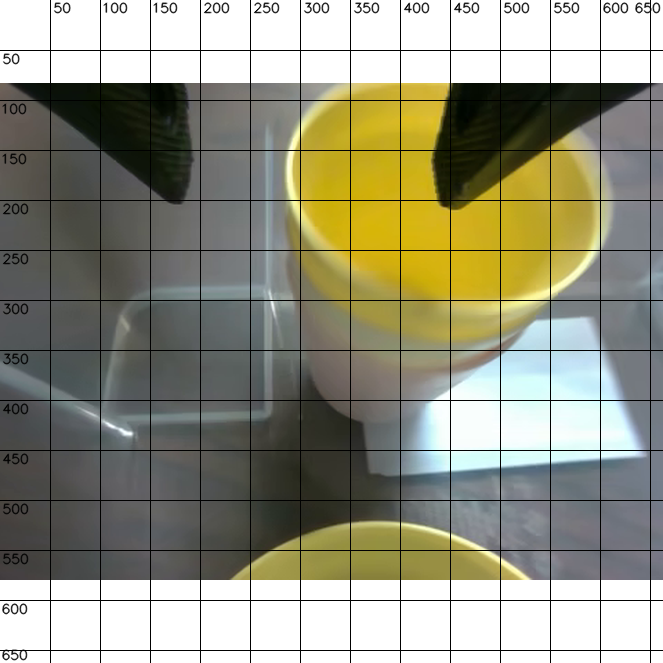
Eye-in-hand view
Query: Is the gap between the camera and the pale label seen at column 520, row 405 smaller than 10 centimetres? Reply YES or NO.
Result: NO
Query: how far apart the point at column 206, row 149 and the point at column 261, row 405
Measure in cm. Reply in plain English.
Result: roughly 17.9 centimetres
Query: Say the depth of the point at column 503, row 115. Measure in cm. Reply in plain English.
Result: Roughly 7.7 centimetres.
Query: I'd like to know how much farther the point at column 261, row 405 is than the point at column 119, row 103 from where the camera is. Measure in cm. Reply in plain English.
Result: Around 14.2 centimetres, I think.
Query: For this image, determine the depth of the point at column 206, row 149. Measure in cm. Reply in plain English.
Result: The camera is 28.9 centimetres from the point at column 206, row 149.
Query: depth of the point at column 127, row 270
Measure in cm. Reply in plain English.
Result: It's 24.3 centimetres away.
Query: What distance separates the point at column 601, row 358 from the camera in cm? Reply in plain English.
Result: Somewhere near 22.9 centimetres.
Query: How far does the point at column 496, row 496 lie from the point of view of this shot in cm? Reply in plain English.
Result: The point at column 496, row 496 sits about 19.5 centimetres away.
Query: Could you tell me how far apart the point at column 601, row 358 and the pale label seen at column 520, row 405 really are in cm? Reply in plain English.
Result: roughly 5.4 centimetres
